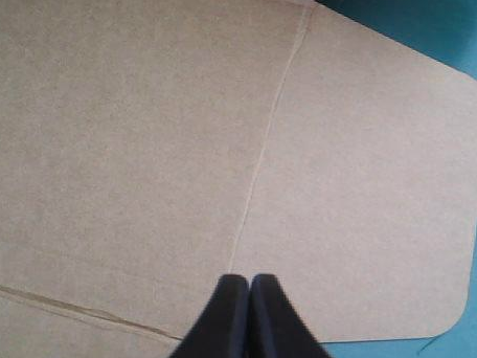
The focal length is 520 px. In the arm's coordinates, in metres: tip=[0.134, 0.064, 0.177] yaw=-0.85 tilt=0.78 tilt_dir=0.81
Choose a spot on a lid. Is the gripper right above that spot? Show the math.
Lid: pixel (119, 127)
Going straight down, the gripper lands at: (262, 351)
Offset right in the picture: about -0.073 m
Offset up in the picture: about 0.107 m
Picture right, in the arm's axes = (cos(yaw), sin(yaw)) = (cos(-0.85), sin(-0.85)) = (0.660, -0.751)
Picture up, in the arm's axes = (-sin(yaw), cos(yaw)) = (0.751, 0.660)
Move = offset right * picture right + offset up * picture up = -0.073 * (0.660, -0.751) + 0.107 * (0.751, 0.660) = (0.032, 0.125) m
Target = tip + move = (0.134, 0.064) + (0.032, 0.125) = (0.166, 0.189) m
Length of the move = sqrt(0.032^2 + 0.125^2) = 0.129 m
Lined up (within 0.02 m)? 0.129 >= 0.02, so no
